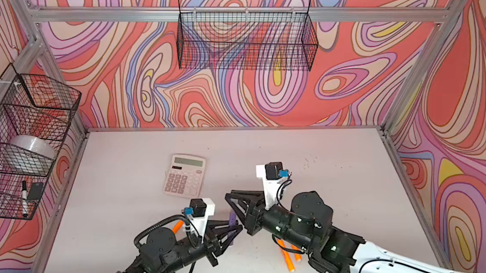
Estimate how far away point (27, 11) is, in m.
0.884
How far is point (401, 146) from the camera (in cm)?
122.2
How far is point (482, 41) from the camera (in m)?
0.836
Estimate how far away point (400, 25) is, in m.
0.992
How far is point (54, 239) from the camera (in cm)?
94.2
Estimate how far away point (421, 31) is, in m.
0.993
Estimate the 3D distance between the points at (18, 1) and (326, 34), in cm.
89.8
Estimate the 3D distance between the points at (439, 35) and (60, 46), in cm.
117.4
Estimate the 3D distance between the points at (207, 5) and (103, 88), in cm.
46.9
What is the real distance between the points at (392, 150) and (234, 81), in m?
0.673
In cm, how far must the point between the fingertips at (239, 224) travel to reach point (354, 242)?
26.3
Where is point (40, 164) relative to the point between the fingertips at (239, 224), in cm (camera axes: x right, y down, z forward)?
-46.1, -14.2, -0.6
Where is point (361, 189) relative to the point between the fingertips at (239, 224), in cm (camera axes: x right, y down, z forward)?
42.7, -5.2, 32.4
